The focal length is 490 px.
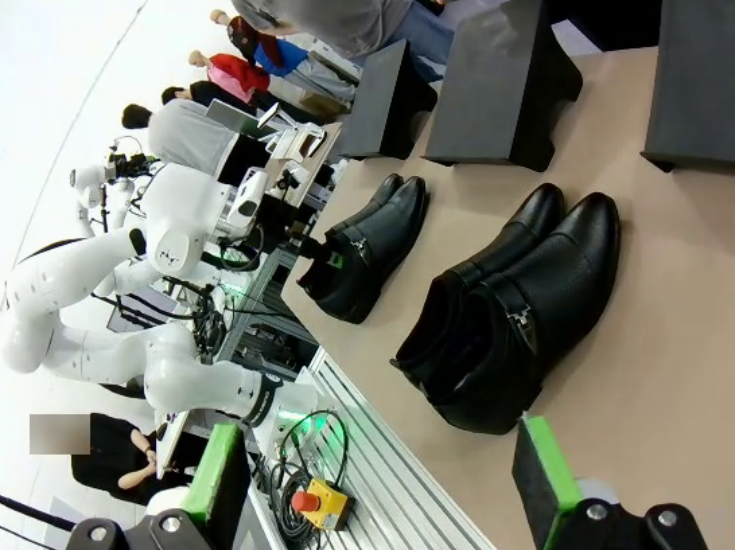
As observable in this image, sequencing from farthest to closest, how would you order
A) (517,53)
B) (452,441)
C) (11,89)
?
(11,89), (517,53), (452,441)

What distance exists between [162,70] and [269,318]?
2.518 m

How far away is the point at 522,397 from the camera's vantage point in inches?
17.11

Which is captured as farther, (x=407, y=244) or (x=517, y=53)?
(x=407, y=244)

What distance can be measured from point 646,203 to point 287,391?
2.821 ft

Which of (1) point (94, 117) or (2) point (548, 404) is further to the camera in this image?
(1) point (94, 117)

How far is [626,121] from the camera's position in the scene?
0.495m

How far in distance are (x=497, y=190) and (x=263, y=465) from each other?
840 mm

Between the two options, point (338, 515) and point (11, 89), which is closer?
point (338, 515)

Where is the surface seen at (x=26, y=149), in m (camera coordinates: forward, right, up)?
(3.050, -2.639, 1.012)

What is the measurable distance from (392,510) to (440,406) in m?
0.407

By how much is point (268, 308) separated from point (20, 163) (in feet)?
8.622

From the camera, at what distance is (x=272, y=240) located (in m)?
0.781

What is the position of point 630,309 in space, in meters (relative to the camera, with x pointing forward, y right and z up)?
(0.404, 0.242, -0.030)

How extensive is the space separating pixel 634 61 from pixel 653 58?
0.032 m

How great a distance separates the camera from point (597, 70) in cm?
57.6

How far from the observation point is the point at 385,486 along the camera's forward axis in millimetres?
786

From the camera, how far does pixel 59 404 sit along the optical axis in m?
2.918

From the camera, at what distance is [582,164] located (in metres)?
0.534

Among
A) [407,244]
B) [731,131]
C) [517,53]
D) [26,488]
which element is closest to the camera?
[731,131]

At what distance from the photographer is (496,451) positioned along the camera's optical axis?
46.3 centimetres

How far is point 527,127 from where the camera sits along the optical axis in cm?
56.3

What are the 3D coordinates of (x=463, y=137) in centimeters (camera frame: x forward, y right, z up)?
(65.7, 13.4, 19.3)
